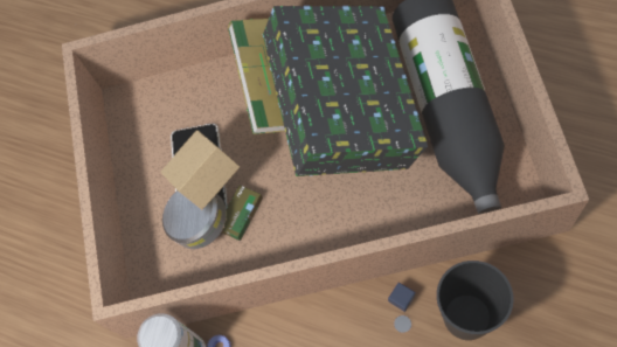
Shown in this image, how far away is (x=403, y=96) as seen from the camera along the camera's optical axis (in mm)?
1000

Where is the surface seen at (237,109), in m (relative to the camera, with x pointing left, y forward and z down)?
(0.104, 1.147, -0.094)

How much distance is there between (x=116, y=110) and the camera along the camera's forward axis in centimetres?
117.1

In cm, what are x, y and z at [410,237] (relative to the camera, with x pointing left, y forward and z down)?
(-12.0, 92.5, 7.5)

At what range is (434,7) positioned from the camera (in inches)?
42.18

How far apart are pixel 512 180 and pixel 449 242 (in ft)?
0.538

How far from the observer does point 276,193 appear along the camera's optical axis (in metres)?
1.091

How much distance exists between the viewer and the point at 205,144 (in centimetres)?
100.0

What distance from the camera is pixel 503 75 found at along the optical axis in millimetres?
1105

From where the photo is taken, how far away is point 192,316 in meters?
1.009

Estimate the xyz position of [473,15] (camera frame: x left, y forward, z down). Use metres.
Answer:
(-0.242, 1.159, -0.231)

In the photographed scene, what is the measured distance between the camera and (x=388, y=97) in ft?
3.255

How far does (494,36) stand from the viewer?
1.096 m

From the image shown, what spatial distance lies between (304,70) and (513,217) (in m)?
0.306
